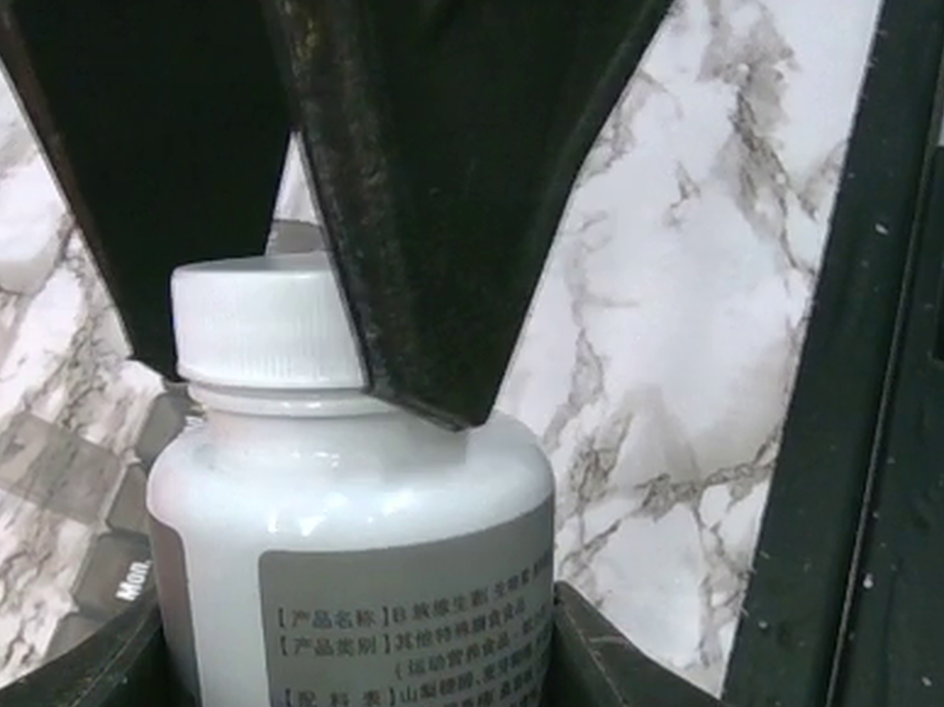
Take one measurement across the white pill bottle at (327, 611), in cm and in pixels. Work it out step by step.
True size ≈ 4.5 cm
Opposite edges: (164, 611), (552, 611)
Size in the image = 552 - 164 = 388 px
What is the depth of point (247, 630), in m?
0.101
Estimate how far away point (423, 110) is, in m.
0.083
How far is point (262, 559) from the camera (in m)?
0.098
